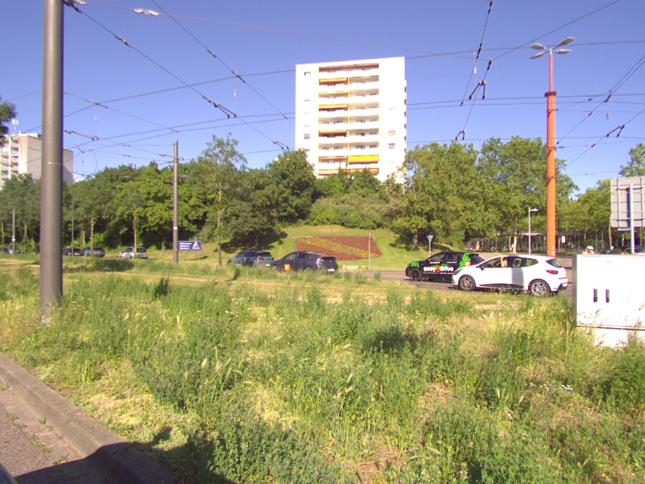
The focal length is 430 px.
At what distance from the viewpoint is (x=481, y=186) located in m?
69.3

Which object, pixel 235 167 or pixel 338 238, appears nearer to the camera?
pixel 235 167

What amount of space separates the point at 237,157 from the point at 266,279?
839 cm

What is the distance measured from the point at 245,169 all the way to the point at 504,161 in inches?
2398

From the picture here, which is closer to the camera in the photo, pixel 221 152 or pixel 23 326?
pixel 23 326

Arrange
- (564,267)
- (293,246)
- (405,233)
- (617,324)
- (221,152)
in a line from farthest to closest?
(405,233) → (293,246) → (221,152) → (564,267) → (617,324)

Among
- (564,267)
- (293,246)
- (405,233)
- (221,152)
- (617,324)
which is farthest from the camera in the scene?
(405,233)

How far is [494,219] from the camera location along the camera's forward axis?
68505 millimetres

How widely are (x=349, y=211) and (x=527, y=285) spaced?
39441 millimetres

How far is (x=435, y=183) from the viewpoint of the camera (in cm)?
4596

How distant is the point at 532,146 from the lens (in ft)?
226

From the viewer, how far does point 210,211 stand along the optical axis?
184 ft

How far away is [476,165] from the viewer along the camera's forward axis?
7301cm

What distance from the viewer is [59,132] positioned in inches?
280

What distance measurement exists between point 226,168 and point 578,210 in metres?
75.5

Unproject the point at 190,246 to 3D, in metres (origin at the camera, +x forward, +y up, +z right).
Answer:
(45.54, -0.53, -13.98)

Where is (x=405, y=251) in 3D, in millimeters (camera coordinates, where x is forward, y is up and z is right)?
(47284, -1050, 9080)

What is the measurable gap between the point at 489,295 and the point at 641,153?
54156 mm

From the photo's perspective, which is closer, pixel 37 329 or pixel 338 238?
pixel 37 329

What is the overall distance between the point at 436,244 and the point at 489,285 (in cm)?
4109

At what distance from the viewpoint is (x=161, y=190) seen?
52.2 meters

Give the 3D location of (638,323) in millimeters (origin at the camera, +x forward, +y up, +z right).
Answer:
(6408, -1171, 4659)

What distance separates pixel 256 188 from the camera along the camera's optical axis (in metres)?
45.4
